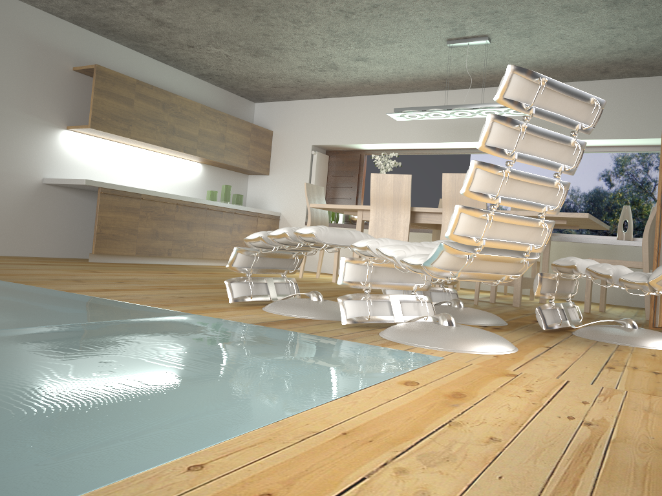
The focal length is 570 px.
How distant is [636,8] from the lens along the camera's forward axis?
457 cm

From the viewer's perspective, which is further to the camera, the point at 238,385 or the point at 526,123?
the point at 526,123

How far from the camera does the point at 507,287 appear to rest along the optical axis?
6.66 meters

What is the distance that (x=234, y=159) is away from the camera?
7.78 meters

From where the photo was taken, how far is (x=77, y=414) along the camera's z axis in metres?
1.00

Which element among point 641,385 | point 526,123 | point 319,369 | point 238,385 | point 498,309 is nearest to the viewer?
point 238,385

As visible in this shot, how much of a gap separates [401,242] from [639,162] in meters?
5.17

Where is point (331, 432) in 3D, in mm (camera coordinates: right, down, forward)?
(1, 362, 1028)

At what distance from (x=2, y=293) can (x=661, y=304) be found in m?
3.55

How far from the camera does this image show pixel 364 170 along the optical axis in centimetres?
817

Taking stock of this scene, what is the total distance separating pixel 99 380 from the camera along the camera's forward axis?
4.10 feet

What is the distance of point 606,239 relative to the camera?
6.55 m

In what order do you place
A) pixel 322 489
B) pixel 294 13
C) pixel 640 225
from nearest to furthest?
1. pixel 322 489
2. pixel 294 13
3. pixel 640 225

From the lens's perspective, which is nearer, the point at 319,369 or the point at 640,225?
the point at 319,369

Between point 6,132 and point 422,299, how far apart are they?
183 inches

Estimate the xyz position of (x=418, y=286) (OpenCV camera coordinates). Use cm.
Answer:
(41, 26, 269)

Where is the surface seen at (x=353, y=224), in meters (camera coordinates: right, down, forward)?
(0.31, -0.09, 7.86)

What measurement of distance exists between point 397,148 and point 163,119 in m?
3.11

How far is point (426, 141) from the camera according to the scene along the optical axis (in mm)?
7290

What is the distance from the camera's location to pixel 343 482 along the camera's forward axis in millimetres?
811

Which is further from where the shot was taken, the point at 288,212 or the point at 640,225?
the point at 288,212

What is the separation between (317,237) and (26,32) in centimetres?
456

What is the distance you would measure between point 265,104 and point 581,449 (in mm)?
8024
